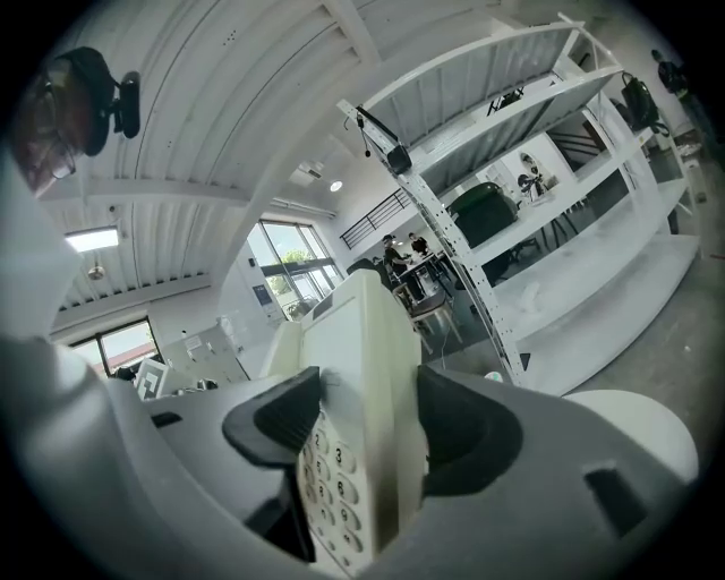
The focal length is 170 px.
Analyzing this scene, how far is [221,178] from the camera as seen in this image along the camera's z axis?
4.342 feet

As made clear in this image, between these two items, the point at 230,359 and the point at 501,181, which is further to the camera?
the point at 501,181

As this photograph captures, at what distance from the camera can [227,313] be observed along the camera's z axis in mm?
2633

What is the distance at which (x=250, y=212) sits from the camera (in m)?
1.766

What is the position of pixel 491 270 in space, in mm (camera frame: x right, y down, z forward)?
(1052, -124, 1224)

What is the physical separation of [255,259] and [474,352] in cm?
450.5

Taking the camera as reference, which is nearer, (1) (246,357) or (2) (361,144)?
(1) (246,357)

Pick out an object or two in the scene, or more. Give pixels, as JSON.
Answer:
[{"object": "phone", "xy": [368, 375]}, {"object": "table", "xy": [648, 424]}]

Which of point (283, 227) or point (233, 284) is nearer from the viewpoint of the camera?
point (233, 284)

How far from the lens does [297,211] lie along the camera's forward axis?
6.212 metres

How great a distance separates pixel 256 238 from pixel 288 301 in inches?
83.70

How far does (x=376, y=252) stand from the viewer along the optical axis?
7381mm

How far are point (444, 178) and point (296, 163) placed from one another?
1512mm

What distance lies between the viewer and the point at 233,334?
89.21 inches

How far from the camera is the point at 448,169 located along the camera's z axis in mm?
751

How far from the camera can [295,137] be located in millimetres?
1269

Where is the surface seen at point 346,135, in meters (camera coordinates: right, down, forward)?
(-0.618, -5.136, 4.731)

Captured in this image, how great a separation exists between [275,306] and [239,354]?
1528mm
